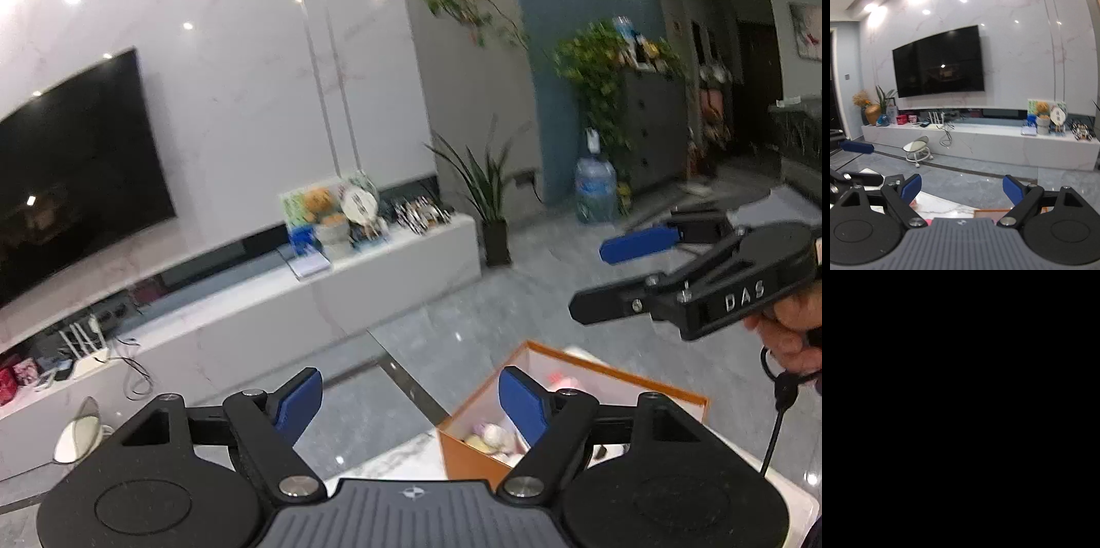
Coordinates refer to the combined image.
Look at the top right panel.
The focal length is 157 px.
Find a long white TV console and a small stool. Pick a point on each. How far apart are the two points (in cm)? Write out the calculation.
Long white TV console: pixel (986, 143), depth ≈ 154.6 cm
Small stool: pixel (917, 149), depth ≈ 162.9 cm
Difference in the image plane ≈ 72.0 cm
Depth difference = 162.9 − 154.6 = 8.3 cm
Straight-line distance = √(difference in the image plane² + depth difference²) = √(72.0² + 8.3²) = 72.5 cm
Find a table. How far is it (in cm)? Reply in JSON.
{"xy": [940, 203], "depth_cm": 59.7}
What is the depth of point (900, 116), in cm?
215.3
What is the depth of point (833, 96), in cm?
222.5
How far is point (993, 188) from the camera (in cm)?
123.4
